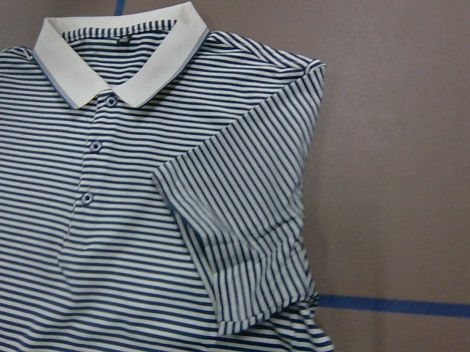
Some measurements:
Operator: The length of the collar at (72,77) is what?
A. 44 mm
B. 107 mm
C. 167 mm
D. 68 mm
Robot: C. 167 mm
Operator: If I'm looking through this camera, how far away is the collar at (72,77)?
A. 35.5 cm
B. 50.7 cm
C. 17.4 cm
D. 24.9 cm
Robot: A. 35.5 cm
